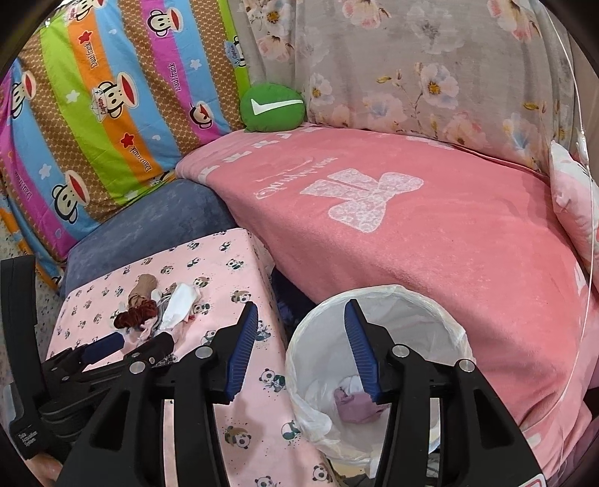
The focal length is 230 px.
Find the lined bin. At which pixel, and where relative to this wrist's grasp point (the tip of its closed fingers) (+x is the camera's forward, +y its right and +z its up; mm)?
(378, 300), offset (208, 118, -37)

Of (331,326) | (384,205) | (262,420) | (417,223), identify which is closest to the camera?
(262,420)

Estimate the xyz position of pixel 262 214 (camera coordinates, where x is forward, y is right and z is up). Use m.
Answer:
(0.552, -0.092, 0.092)

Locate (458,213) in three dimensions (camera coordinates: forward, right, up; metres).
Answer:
(0.392, 0.322, 0.079)

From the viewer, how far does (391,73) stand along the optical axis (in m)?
0.634

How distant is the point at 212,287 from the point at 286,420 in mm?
268

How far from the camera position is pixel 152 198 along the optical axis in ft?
2.819

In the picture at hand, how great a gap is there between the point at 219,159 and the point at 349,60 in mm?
685

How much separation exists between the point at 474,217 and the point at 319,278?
358mm

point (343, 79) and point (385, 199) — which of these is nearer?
point (385, 199)

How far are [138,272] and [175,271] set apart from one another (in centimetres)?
12.6

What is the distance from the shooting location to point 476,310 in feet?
0.823

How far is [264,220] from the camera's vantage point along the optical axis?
1.825ft

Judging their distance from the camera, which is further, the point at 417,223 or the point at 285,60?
the point at 285,60

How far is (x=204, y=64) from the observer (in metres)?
0.769

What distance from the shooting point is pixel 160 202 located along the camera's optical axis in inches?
31.70

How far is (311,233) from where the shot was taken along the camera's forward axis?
44.4 centimetres

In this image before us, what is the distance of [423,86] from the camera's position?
0.586 m
